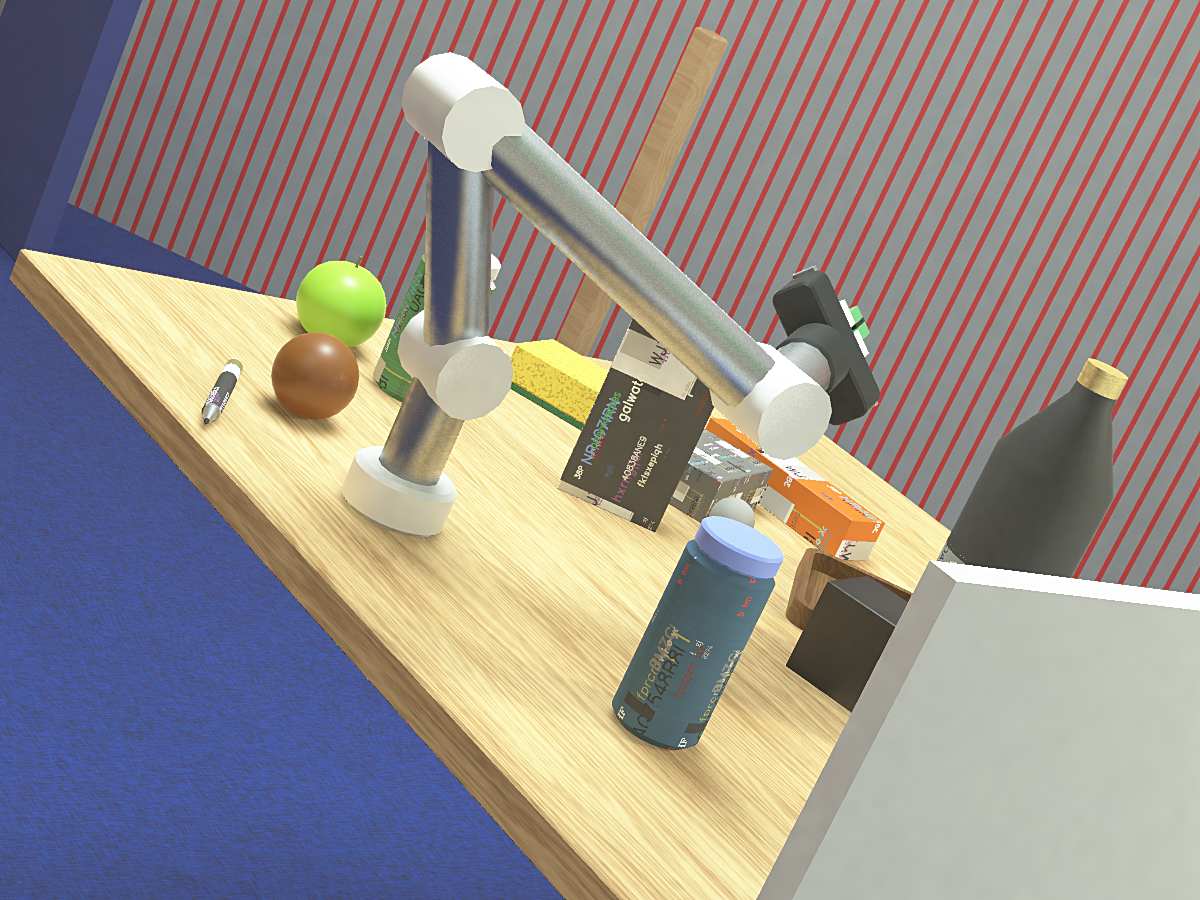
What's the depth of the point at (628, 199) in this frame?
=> Approximately 333cm
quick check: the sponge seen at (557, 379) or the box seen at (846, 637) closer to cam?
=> The box
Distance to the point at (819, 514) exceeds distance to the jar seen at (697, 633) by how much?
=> Approximately 56cm
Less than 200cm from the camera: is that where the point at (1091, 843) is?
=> Yes
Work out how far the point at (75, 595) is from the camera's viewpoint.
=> Approximately 299cm
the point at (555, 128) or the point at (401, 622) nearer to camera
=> The point at (401, 622)
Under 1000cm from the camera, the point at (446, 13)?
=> Yes
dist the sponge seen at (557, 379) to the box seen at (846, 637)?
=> Approximately 47cm
